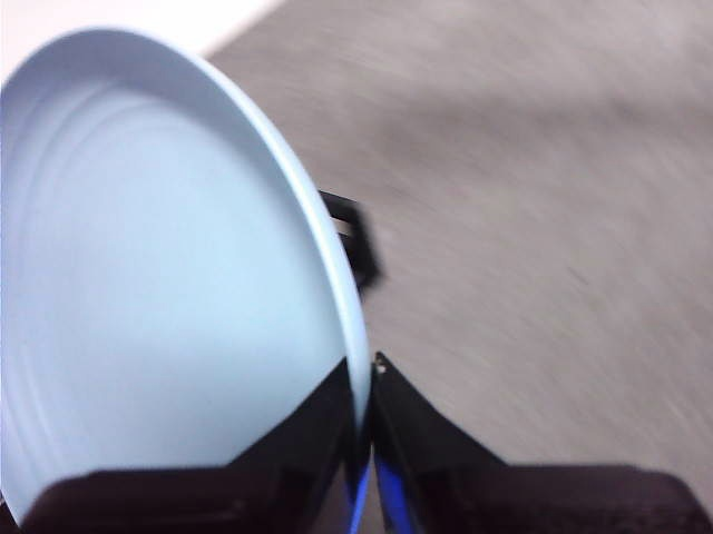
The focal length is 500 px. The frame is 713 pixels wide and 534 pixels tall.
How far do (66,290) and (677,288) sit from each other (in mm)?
377

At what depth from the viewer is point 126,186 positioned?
0.185 meters

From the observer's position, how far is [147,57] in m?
0.163

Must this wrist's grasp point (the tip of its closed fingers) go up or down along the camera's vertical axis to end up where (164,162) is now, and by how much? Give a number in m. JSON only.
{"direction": "up", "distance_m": 0.063}

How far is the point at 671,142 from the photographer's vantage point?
463 millimetres

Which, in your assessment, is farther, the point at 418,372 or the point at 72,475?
the point at 418,372

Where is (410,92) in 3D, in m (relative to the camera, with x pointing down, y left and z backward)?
(-0.218, -0.057, -0.630)

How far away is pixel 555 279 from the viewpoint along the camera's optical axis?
0.387 metres

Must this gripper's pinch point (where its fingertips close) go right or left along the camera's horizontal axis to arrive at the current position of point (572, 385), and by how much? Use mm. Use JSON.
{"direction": "right", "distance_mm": 133}

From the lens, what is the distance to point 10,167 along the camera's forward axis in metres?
0.208

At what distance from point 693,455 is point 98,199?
1.081 ft

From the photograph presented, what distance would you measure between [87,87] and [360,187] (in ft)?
1.165

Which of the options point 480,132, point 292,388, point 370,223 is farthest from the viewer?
point 480,132

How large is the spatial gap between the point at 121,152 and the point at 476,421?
25.4 cm

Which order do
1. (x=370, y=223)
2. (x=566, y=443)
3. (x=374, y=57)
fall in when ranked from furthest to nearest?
1. (x=374, y=57)
2. (x=370, y=223)
3. (x=566, y=443)

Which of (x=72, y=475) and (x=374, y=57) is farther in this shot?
(x=374, y=57)

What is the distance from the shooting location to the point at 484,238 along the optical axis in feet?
1.422

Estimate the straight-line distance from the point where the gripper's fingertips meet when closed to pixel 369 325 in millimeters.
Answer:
264

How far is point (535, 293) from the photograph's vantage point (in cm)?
38.2

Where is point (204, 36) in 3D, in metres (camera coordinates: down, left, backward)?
(-0.381, 0.263, -0.833)

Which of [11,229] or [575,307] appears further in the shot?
[575,307]

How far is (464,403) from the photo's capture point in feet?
1.097

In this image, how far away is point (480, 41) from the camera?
67.7 cm

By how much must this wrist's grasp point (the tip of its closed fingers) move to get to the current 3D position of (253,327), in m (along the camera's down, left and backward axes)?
(-0.008, 0.035, -0.025)

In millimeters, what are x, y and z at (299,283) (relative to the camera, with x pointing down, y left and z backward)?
(4, 19, -147)

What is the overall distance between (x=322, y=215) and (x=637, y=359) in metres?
0.290

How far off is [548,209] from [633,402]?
0.184 metres
